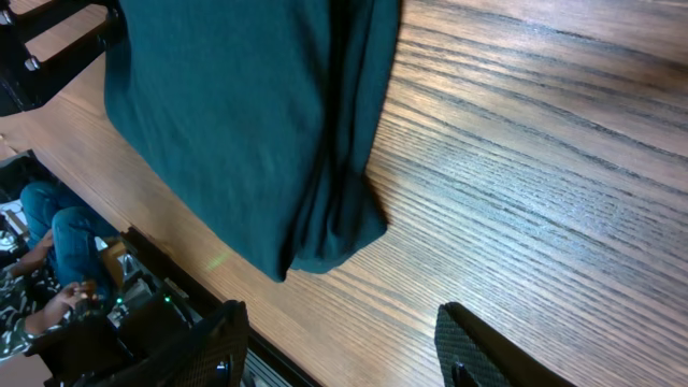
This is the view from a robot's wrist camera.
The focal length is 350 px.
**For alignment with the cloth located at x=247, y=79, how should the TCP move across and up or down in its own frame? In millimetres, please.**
Left: 40 millimetres; up: 53 millimetres.

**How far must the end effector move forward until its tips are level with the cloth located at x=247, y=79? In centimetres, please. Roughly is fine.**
8 centimetres.

